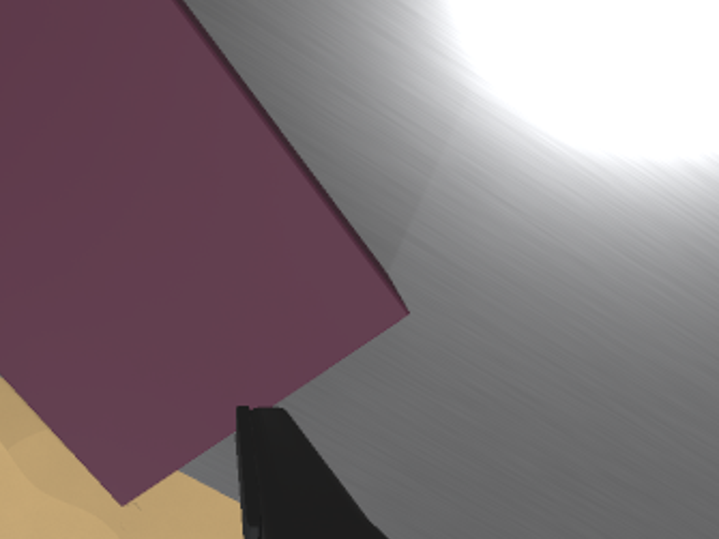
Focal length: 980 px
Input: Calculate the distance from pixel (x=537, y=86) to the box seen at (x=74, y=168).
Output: Approximately 13.6 centimeters
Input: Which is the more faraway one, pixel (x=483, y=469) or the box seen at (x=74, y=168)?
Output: Pixel (x=483, y=469)
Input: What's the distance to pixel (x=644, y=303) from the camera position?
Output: Approximately 32.7 centimeters
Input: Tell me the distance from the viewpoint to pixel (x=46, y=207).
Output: Approximately 24.9 centimeters
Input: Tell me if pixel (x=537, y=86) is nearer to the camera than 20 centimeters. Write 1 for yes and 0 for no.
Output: 0
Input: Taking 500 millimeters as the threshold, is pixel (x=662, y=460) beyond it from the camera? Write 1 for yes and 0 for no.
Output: 0
